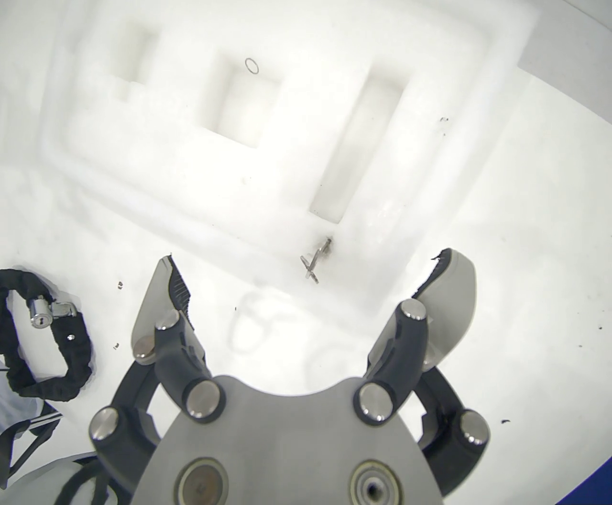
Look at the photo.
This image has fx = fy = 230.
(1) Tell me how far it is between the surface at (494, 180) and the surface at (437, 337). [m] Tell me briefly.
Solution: ~0.146 meters
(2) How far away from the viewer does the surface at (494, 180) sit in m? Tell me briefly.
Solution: Roughly 0.158 meters.
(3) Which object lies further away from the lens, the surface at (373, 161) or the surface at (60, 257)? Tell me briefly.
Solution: Farther: the surface at (60, 257)
